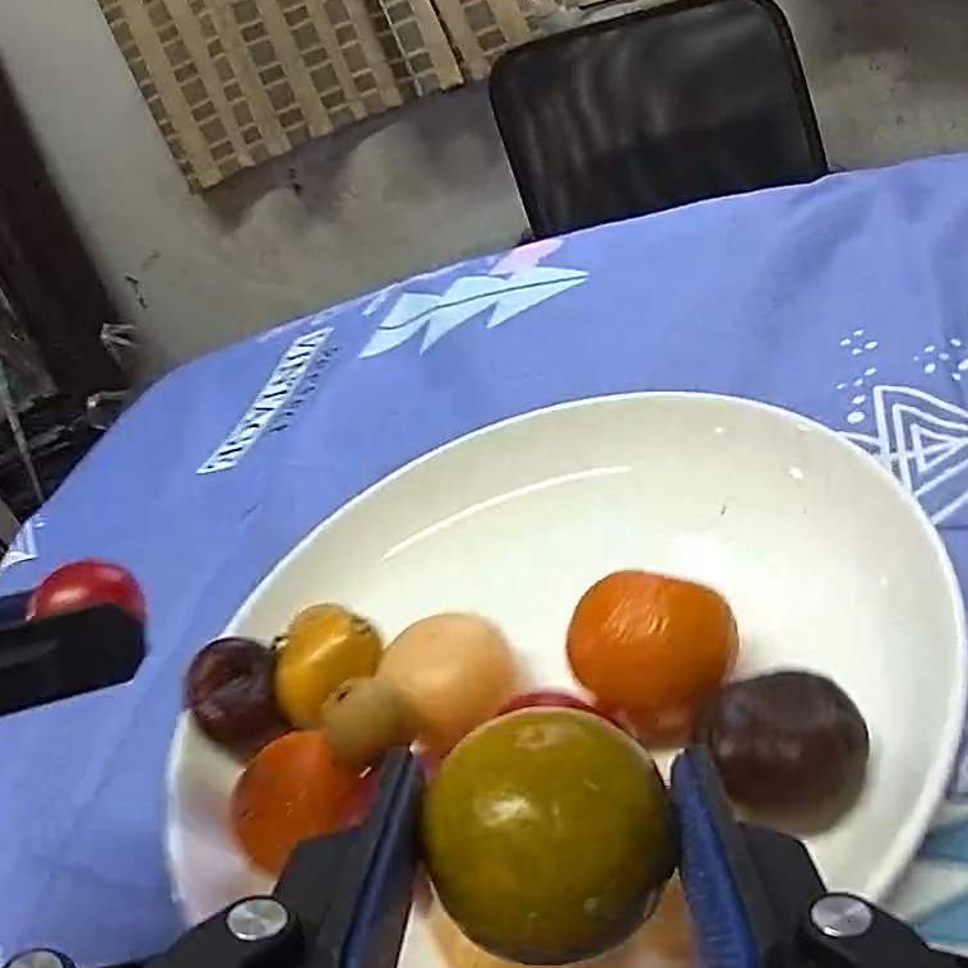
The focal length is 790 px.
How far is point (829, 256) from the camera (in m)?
0.399
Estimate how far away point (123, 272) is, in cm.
142.6
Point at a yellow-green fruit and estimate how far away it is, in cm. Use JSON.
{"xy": [545, 832], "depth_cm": 10.0}
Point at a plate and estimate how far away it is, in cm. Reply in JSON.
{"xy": [818, 503], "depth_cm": 24.9}
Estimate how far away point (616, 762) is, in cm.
10.9
